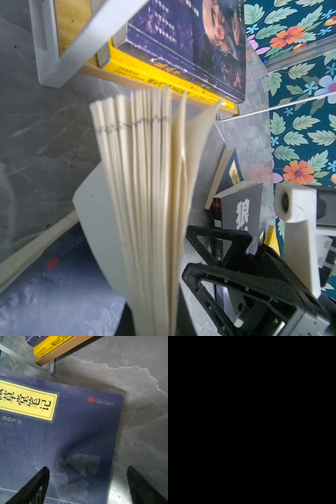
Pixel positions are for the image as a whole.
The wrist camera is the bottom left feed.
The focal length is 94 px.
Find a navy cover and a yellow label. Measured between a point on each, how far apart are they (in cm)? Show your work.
Navy cover: pixel (77, 430), depth ≈ 11.3 cm
Yellow label: pixel (10, 397), depth ≈ 10.7 cm
Gap across the image ≈ 8.4 cm
Depth gap = 11.3 - 10.7 = 0.6 cm
Distance = sqrt(gap across the image^2 + depth gap^2) = sqrt(8.4^2 + 0.6^2) = 8.4 cm
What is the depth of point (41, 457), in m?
0.11
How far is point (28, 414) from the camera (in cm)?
11.1
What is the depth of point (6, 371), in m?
0.10
